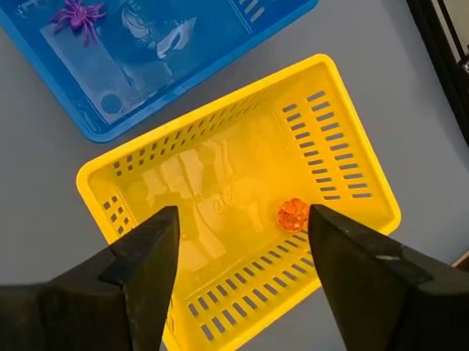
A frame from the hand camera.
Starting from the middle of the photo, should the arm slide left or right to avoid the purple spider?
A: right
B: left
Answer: A: right
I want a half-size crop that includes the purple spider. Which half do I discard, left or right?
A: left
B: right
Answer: B: right
